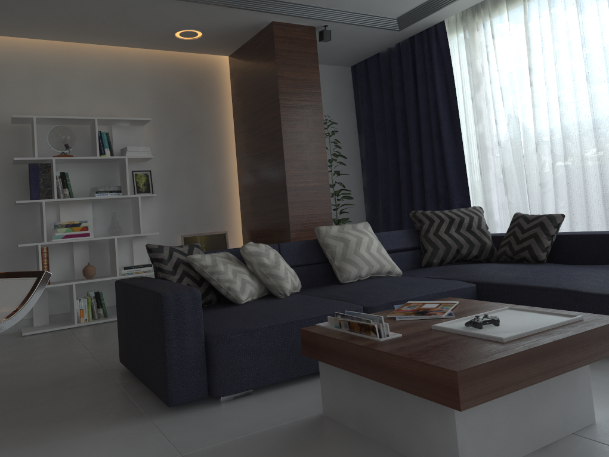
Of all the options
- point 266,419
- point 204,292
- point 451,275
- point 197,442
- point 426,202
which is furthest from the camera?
point 426,202

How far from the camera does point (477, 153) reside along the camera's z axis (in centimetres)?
496

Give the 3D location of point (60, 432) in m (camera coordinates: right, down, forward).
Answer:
(-0.96, 0.80, 2.16)

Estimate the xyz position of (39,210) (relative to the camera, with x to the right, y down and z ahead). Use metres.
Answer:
(-2.36, -0.16, 4.69)

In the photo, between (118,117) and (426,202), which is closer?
(118,117)

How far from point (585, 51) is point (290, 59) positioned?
2.40m

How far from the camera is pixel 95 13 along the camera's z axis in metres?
4.13

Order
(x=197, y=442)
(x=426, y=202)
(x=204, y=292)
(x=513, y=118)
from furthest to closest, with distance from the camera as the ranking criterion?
(x=426, y=202), (x=513, y=118), (x=204, y=292), (x=197, y=442)

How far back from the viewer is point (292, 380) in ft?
8.42

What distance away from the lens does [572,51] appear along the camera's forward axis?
401 cm

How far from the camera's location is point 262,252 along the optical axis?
3093 mm

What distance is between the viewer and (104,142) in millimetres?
4768

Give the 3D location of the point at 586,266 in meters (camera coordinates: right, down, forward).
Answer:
(1.70, 0.23, 3.20)

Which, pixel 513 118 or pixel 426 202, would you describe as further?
pixel 426 202

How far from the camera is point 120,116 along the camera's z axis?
16.6 feet

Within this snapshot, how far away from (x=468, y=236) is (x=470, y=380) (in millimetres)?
2699

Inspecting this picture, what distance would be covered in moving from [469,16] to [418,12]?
51cm

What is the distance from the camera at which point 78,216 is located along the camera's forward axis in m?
4.82

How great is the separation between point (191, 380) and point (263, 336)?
1.17 ft

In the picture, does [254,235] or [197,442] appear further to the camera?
[254,235]

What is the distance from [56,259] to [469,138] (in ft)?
13.0

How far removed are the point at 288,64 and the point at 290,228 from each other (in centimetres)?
149

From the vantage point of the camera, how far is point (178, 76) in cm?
535
